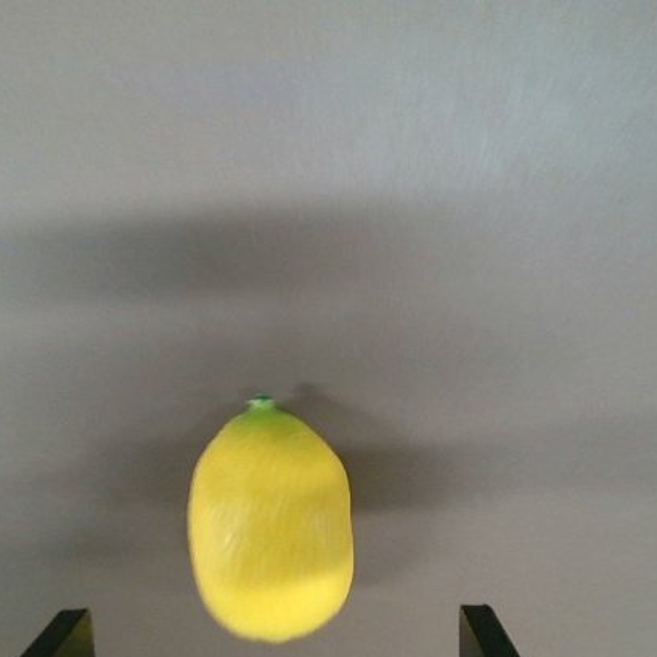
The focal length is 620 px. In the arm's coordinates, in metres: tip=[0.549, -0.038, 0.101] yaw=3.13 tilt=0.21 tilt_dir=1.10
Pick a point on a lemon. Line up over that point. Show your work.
Lemon: at (272, 524)
Where the gripper would land: (299, 516)
Error right in the image ≈ -0.010 m
Error up in the image ≈ -0.002 m
Image right, in the arm's axes = (cos(yaw), sin(yaw)) = (cos(3.13), sin(3.13)) = (-1.000, 0.012)
Image up, in the arm's axes = (-sin(yaw), cos(yaw)) = (-0.012, -1.000)
Move = error right × image right + error up × image up = -0.010 × (-1.000, 0.012) + (-0.002) × (-0.012, -1.000) = (0.010, 0.002) m
New position = tip + move = (0.549, -0.038) + (0.010, 0.002) = (0.559, -0.036) m
Distance to move = √(0.010² + 0.002²) = 0.010 m
Lined up before moving (within 0.02 m)? 0.010 < 0.02, so yes
